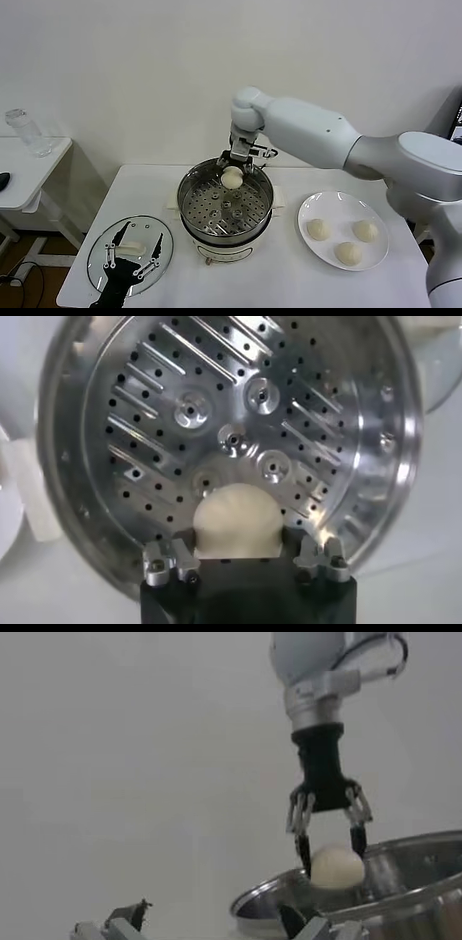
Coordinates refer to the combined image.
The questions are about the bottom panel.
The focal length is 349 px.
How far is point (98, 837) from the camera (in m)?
0.64
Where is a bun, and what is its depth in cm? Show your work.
Pixel: (337, 867)
Opposite edges: (312, 867), (364, 867)
Span in the image = 364 - 312 = 52 px
True span: about 6.2 cm
Distance = focal length * true span / span in the image = 349 * 6.2 / 52 = 41.6 cm
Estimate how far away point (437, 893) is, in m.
0.26
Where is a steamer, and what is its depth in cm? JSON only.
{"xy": [446, 909], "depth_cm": 26.5}
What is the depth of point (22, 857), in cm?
61.5
